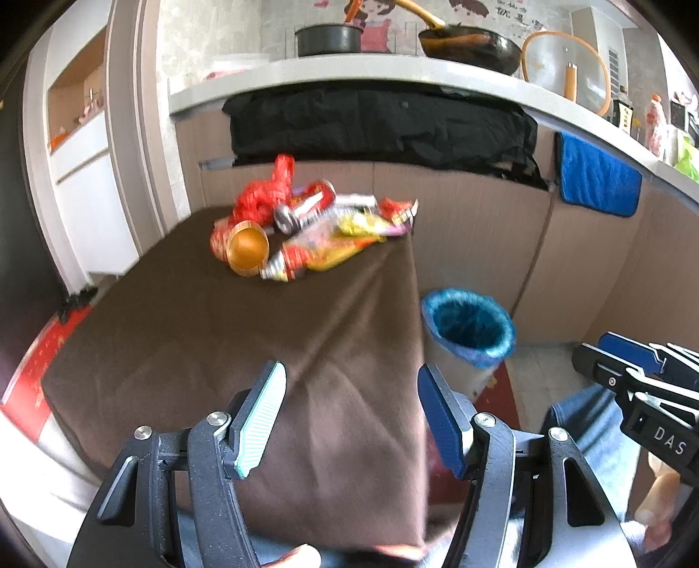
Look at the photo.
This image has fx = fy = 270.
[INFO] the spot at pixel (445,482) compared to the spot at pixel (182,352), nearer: The spot at pixel (182,352).
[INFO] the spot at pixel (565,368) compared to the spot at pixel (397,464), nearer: The spot at pixel (397,464).
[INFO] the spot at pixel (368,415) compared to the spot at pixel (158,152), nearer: The spot at pixel (368,415).
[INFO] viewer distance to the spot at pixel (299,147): 49.8 centimeters.
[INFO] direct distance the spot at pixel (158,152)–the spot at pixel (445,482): 107.5 centimeters.
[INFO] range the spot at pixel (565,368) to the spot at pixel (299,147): 115.7 centimeters.
